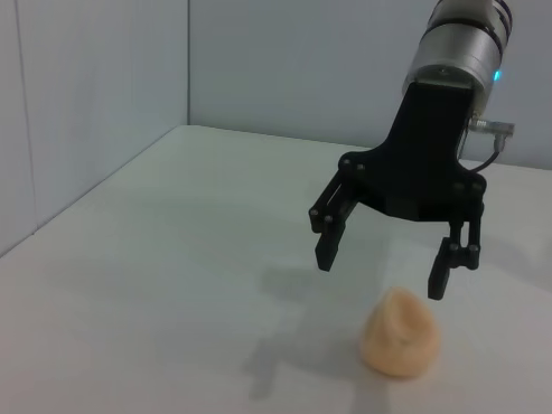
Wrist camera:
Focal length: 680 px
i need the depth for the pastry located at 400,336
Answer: 49.2 cm
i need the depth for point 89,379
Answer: 46.8 cm
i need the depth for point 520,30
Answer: 85.0 cm
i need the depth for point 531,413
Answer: 47.8 cm
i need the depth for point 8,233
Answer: 59.9 cm
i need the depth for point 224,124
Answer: 97.2 cm
